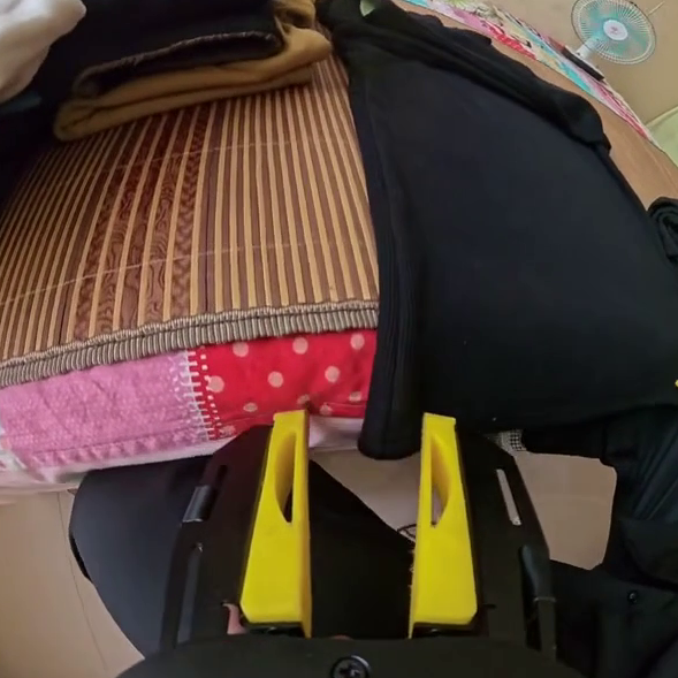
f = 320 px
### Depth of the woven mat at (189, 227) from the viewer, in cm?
Roughly 17.2 centimetres.

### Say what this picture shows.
A gripper with two yellow fingers faces the edge of a bed where a black garment lies across a striped brown mat.

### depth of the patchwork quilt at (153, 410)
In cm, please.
Estimated at 14.0 centimetres.

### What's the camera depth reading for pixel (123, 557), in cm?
It's about 12.2 centimetres away.

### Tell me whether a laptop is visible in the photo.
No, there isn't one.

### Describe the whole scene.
A bed covered with a slatted brown mat over pink and red polka-dot bedding fills much of the view, with a black garment laid out on the right and folded brown and dark clothes at the upper left. A black gripper with yellow fingers reaches in from the bottom, above a pale tiled floor. A small fan stands in the background at the upper right.

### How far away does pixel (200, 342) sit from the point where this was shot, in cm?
I'd say 14.5 centimetres.

